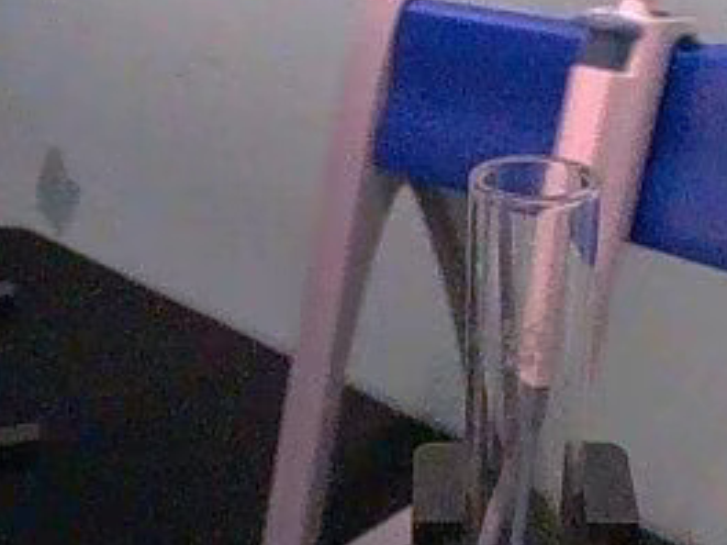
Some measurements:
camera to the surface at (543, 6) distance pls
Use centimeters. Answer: 49.8 cm
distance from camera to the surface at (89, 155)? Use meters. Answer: 0.858 m
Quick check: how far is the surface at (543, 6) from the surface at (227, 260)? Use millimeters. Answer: 335 mm
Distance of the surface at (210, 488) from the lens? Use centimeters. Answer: 59.4 cm
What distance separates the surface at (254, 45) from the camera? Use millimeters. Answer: 671 mm
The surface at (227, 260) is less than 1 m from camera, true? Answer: Yes
